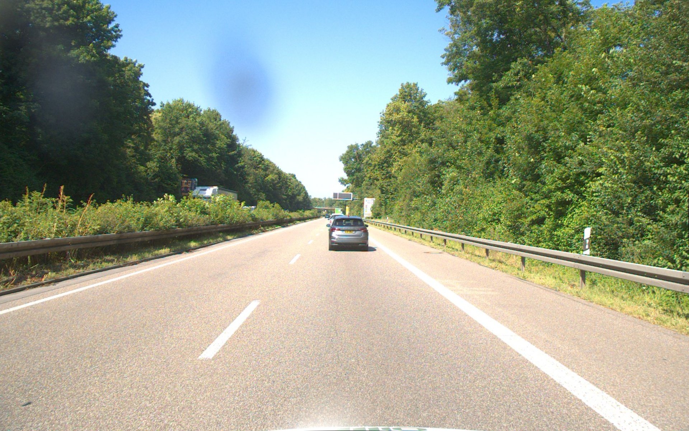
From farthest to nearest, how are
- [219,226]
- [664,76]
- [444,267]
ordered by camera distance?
1. [219,226]
2. [444,267]
3. [664,76]

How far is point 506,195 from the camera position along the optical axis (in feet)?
82.4

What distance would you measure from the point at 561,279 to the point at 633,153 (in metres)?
3.76

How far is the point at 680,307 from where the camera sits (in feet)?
31.3

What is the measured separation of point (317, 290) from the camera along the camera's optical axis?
38.2 feet

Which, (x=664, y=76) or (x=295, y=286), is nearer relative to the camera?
(x=295, y=286)

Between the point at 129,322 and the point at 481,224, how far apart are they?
22.0 meters

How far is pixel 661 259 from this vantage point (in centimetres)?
1143

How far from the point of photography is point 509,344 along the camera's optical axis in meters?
6.85

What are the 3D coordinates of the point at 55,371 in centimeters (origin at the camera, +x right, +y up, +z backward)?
(-283, -146, -556)

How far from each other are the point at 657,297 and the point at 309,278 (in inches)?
293

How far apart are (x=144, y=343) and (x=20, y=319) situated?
260 cm

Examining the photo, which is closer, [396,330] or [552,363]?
[552,363]

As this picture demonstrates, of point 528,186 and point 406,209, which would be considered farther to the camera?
point 406,209

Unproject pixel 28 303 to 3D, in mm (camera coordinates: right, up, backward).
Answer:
(-5304, -1440, -9543)

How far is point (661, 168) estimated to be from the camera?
1304cm

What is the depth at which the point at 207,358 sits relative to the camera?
605 cm

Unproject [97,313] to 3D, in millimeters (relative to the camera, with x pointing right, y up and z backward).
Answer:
(-3751, -1430, -8582)

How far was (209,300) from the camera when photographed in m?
10.2

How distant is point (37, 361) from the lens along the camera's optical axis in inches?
229

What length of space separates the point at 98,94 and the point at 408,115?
138ft

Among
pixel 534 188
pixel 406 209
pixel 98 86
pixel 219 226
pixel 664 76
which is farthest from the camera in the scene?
pixel 406 209

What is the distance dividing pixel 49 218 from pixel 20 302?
6368 mm
